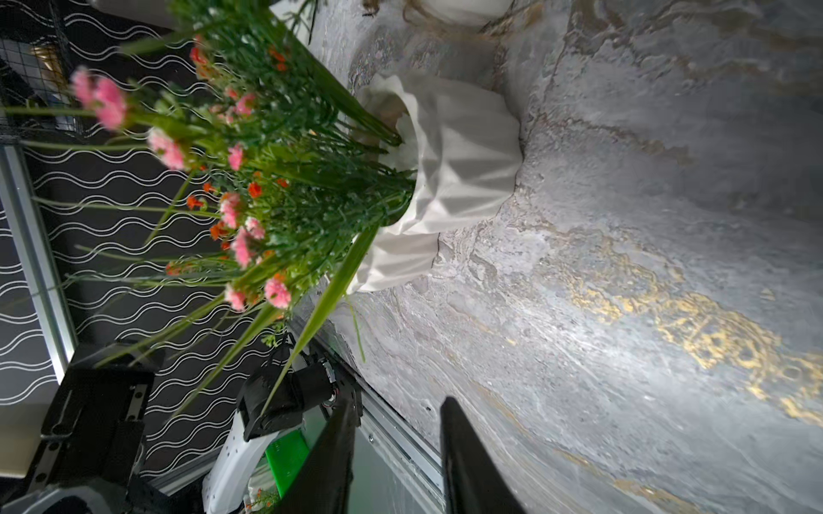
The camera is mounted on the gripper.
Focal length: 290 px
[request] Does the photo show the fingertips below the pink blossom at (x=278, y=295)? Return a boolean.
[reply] true
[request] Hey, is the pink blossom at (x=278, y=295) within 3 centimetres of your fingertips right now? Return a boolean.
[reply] false
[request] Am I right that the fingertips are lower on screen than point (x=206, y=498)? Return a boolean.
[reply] false
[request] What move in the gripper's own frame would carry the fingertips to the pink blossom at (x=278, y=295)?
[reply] 4.2 centimetres to the left, 3.2 centimetres up and 1.8 centimetres forward
